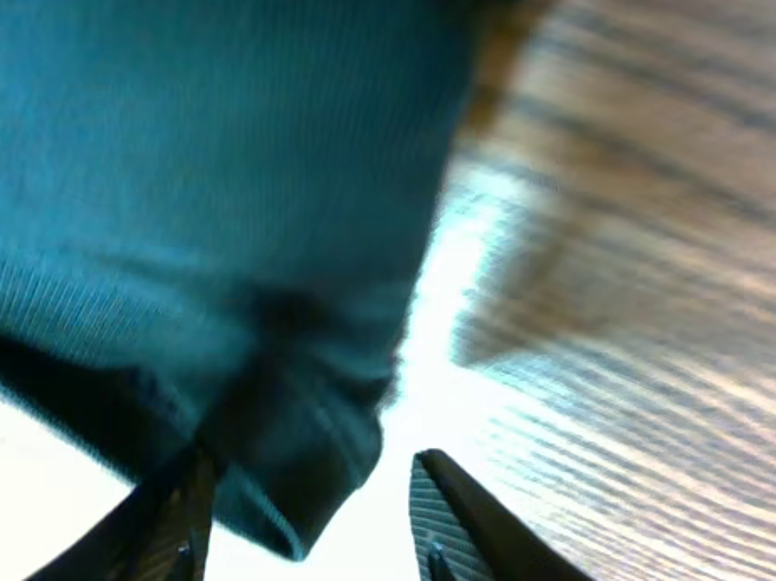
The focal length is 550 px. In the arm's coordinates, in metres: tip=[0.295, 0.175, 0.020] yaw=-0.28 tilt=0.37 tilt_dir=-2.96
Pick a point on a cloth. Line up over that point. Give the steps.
Cloth: pixel (110, 168)
Going straight down, the gripper lands at: (347, 383)
Gap right in the image ≈ -0.044 m
Gap up in the image ≈ 0.045 m
Image right, in the arm's axes = (cos(yaw), sin(yaw)) = (cos(-0.28), sin(-0.28)) = (0.961, -0.276)
Image up, in the arm's axes = (-sin(yaw), cos(yaw)) = (0.276, 0.961)
Move = gap right × image right + gap up × image up = -0.044 × (0.961, -0.276) + 0.045 × (0.276, 0.961) = (-0.030, 0.055) m
Goal = tip + move = (0.295, 0.175) + (-0.030, 0.055) = (0.265, 0.230) m
Distance to move = √((-0.030)² + 0.055²) = 0.063 m
Lined up before moving (within 0.02 m)? 0.063 ≥ 0.02, so no
